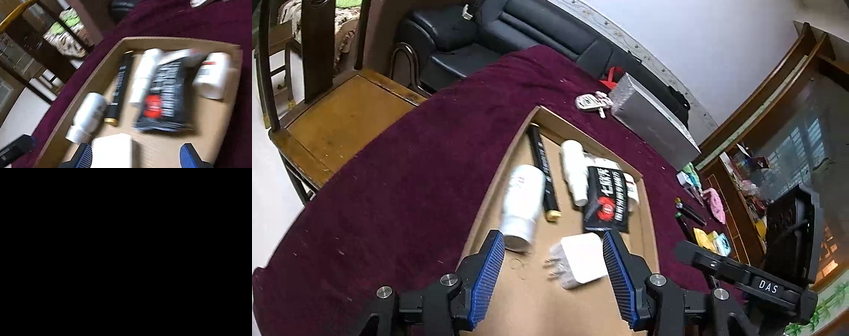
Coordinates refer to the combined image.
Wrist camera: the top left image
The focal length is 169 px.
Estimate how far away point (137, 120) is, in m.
0.20
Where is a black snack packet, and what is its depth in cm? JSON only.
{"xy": [165, 94], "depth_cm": 18.1}
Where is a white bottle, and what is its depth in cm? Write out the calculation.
Pixel: (88, 116)
Edge pixels: (74, 143), (101, 94)
Apparent size = √((101 - 74)² + (143 - 94)²) = 56 px
Real size ≈ 8.0 cm
Depth = focal length · real size / apparent size = 169 · 8.0 / 56 = 24.1 cm
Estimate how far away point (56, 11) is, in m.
2.58
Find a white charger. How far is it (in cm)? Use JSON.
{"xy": [115, 154], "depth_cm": 17.9}
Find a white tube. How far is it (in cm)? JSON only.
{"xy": [145, 75], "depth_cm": 22.5}
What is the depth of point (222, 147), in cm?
15.9
